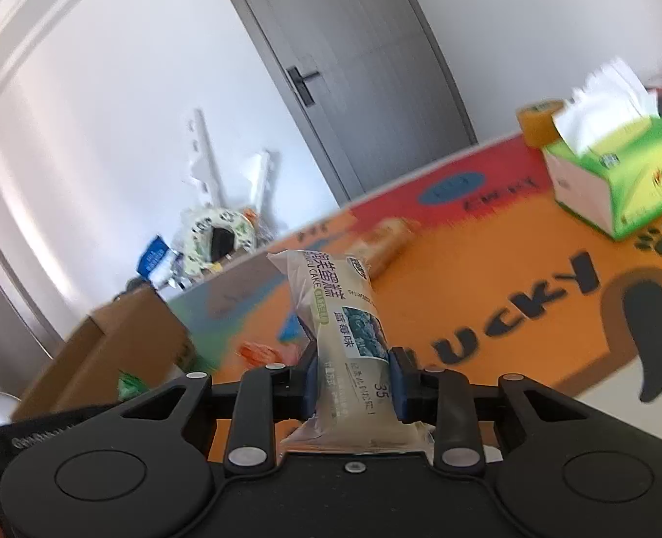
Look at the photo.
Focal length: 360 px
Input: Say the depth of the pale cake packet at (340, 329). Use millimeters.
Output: 134 millimeters
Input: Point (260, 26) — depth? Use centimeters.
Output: 156.9 centimeters
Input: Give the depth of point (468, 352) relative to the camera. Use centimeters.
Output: 22.1 centimeters
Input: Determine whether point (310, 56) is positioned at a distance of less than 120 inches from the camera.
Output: Yes
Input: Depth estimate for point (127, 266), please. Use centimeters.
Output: 217.9 centimeters
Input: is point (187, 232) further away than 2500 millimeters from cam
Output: No
